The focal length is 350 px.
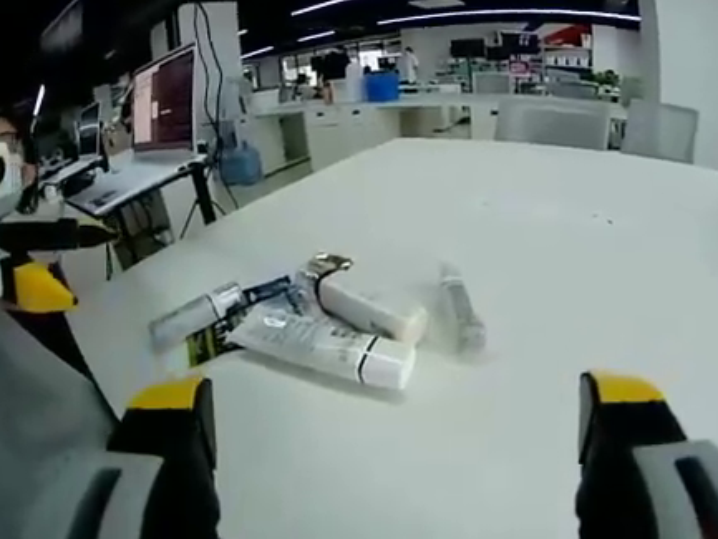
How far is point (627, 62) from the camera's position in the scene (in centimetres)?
341.4

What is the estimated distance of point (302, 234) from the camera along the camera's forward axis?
0.573 metres

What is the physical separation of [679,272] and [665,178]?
19.32 inches

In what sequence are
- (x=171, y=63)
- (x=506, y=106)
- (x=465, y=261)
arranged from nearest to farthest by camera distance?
(x=465, y=261), (x=171, y=63), (x=506, y=106)

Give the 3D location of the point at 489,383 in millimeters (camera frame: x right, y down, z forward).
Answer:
(106, 98, 265)

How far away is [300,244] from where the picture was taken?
0.541 m

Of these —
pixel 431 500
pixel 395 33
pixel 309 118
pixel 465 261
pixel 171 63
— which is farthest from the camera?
pixel 395 33

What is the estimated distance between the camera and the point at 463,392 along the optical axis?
26.4 cm

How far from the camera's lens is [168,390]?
0.096m

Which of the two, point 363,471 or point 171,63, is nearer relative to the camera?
point 363,471

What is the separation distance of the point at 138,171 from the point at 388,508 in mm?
769

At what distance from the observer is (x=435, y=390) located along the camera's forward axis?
0.890 ft

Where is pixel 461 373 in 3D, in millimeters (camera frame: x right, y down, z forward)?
(85, 91, 281)

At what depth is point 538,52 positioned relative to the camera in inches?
147.53

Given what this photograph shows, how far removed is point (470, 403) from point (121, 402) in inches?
13.03

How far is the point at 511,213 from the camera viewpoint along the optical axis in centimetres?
54.0

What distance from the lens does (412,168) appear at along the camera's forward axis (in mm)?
837

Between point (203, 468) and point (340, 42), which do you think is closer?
point (203, 468)

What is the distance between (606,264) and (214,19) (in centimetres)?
526.1

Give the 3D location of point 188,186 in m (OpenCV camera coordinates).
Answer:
(-1.090, -0.487, 1.975)

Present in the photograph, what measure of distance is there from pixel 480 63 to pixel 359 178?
4901 millimetres

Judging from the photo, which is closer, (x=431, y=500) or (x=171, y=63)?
(x=431, y=500)

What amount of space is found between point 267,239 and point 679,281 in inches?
24.35
